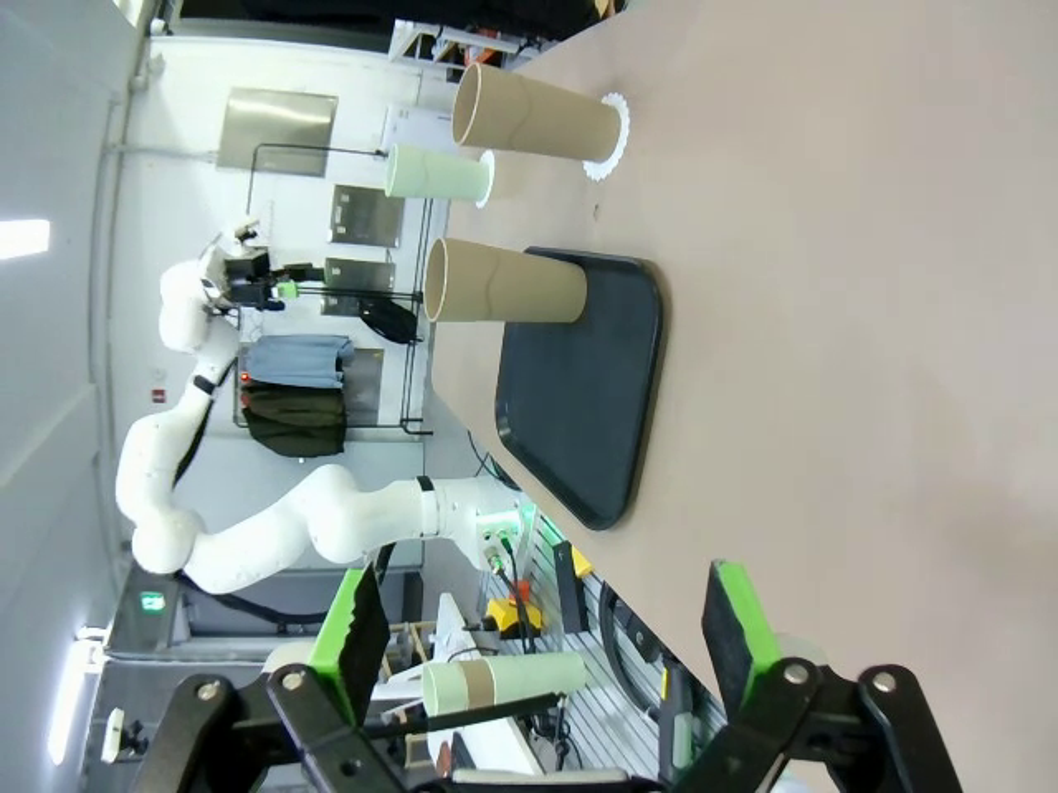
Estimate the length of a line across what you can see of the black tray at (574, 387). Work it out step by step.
Actual size ≈ 26.3 cm
Endpoints: (557, 496), (595, 255)
Apparent size = √((595 − 557)² + (496 − 255)²) = 244 px
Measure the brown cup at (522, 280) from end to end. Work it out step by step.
Actual size ≈ 16.9 cm
Endpoints: (425, 280), (586, 280)
Apparent size = 586 − 425 = 161 px
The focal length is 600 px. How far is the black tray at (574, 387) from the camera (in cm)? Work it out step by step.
Depth = focal length × actual size / apparent size = 600 × 26.3 / 244 = 64.7 cm
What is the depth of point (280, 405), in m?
3.955
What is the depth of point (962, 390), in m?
0.256
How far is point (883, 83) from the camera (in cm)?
28.1
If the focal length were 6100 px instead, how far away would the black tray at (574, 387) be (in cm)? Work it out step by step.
Depth = focal length × actual size / apparent size = 6100 × 26.3 / 244 = 657.5 cm
